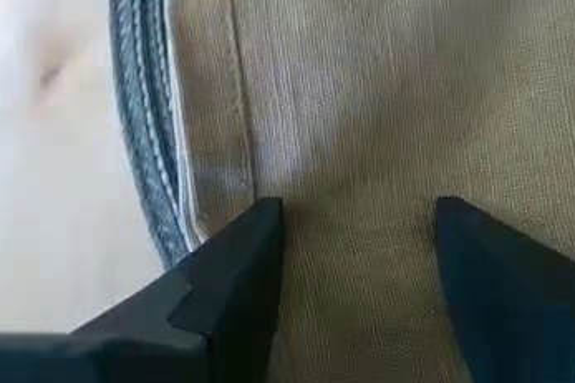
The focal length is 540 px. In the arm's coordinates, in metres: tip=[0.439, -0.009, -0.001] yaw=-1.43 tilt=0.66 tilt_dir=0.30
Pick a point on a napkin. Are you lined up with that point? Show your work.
Napkin: pixel (488, 43)
Spot straight below the gripper: (358, 225)
Offset right in the picture ≈ 0.028 m
Offset up in the picture ≈ 0.036 m
Picture right, in the arm's axes = (cos(yaw), sin(yaw)) = (cos(-1.43), sin(-1.43)) = (0.140, -0.990)
Picture up, in the arm's axes = (-sin(yaw), cos(yaw)) = (0.990, 0.140)
Move = offset right × picture right + offset up × picture up = 0.028 × (0.140, -0.990) + 0.036 × (0.990, 0.140) = (0.040, -0.023) m
Target = tip + move = (0.439, -0.009) + (0.040, -0.023) = (0.479, -0.032) m
Distance to move = √(0.040² + (-0.023)²) = 0.046 m
Lined up (within 0.02 m)? 0.046 ≥ 0.02, so no
